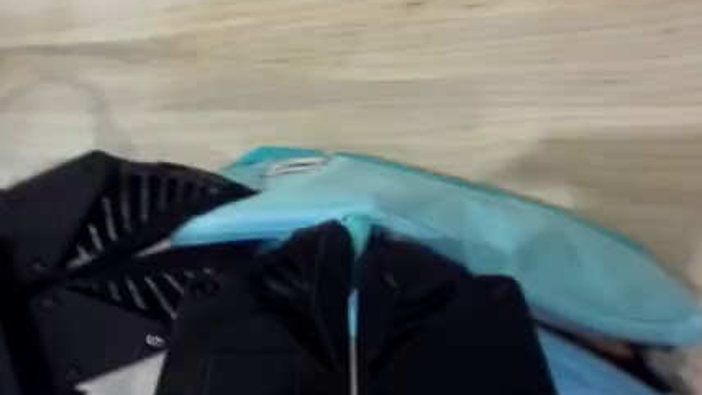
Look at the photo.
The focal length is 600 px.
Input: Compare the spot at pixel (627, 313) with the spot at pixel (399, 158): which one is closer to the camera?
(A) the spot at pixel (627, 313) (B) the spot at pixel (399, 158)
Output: A
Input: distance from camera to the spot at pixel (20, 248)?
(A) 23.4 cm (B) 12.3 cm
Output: A
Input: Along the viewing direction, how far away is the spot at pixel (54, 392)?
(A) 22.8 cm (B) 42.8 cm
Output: A
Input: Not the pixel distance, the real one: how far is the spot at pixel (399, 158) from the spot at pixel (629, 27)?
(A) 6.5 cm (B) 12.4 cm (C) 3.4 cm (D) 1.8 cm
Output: B
